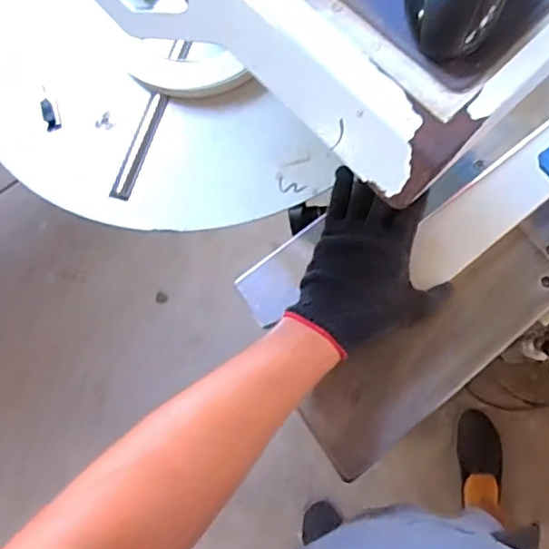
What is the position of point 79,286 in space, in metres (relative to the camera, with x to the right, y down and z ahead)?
(-0.483, 0.005, 1.599)

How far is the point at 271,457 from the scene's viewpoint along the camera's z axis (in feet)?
4.90

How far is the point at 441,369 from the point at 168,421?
255 millimetres

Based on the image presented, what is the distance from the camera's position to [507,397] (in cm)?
88.5

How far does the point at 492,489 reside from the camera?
1326 millimetres

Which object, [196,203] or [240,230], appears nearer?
[196,203]

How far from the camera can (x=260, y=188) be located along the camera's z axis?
67.9cm

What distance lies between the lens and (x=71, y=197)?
0.71 meters

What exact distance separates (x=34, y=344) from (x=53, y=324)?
60 millimetres

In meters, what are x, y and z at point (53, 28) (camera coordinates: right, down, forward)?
(-0.291, -0.330, 0.757)

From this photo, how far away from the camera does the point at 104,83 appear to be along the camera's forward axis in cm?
73.7

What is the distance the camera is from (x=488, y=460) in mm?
1339

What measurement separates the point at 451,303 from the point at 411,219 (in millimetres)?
94

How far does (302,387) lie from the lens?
1.647 ft

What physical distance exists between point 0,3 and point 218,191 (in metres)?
0.41

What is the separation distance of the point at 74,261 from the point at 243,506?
0.72 meters

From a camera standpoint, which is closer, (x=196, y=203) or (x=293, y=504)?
(x=196, y=203)

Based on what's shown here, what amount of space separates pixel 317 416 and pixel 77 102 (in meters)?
0.48

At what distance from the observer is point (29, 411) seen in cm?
162.0

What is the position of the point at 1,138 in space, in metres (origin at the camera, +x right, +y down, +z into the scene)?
(-0.328, -0.174, 0.735)
